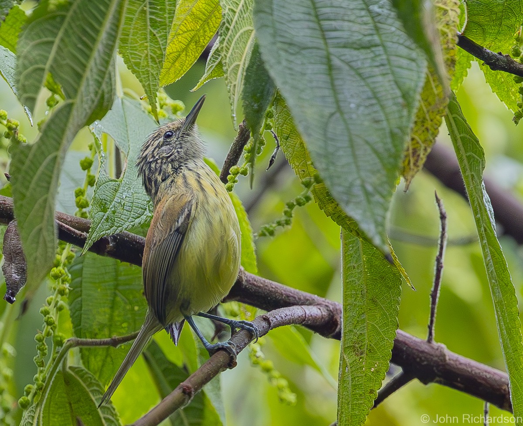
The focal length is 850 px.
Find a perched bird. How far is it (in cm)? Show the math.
Position in the image: (183, 238)
Edges: (177, 342), (200, 97)
Apparent size = sqrt((200 - 177)^2 + (342 - 97)^2) = 246 px
True size ≈ 9.3 cm
Distance = focal length * true size / apparent size = 850 * 9.3 / 246 = 32.1 cm
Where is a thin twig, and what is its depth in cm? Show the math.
Position in the image: (437, 268)
Edges: (431, 342), (437, 193)
Apparent size = sqrt((437 - 431)^2 + (342 - 193)^2) = 149 px
True size ≈ 5.3 cm
Distance = focal length * true size / apparent size = 850 * 5.3 / 149 = 30.2 cm
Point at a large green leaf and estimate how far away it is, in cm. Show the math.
Position in the image: (125, 188)
Edges: (112, 233), (131, 99)
Apparent size = sqrt((131 - 112)^2 + (233 - 99)^2) = 135 px
True size ≈ 4.3 cm
Distance = focal length * true size / apparent size = 850 * 4.3 / 135 = 27.1 cm
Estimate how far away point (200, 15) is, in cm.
24.5
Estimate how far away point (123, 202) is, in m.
0.257
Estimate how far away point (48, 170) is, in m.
0.188
